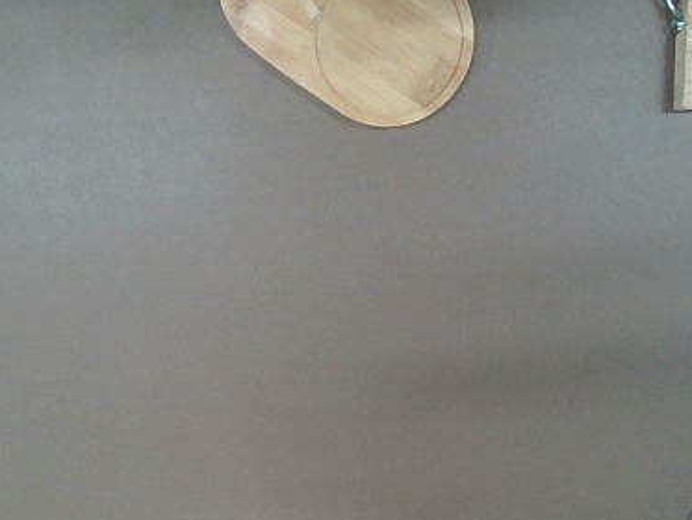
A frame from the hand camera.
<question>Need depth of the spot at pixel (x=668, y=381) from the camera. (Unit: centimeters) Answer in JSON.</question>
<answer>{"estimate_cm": 64.9}</answer>
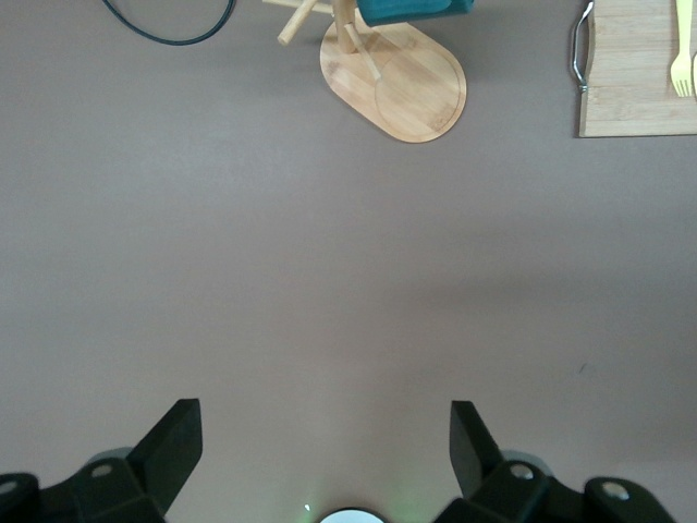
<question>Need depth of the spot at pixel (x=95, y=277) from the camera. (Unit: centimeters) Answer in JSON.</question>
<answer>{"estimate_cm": 66.2}</answer>
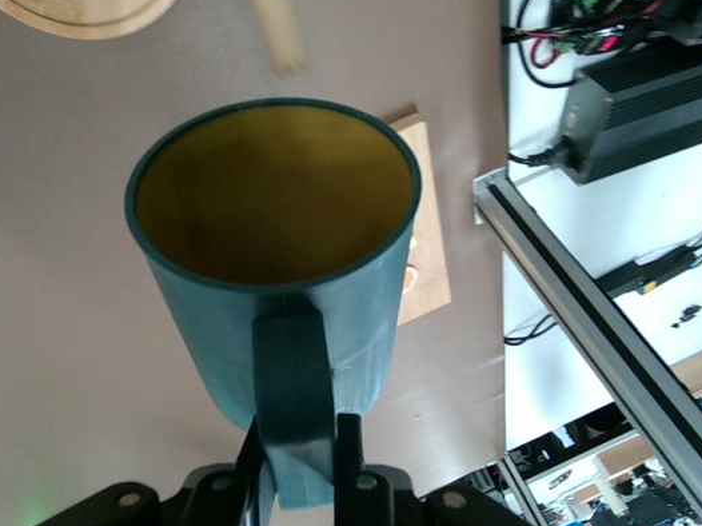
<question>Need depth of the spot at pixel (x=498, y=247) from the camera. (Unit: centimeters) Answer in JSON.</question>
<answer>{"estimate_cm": 70.6}</answer>
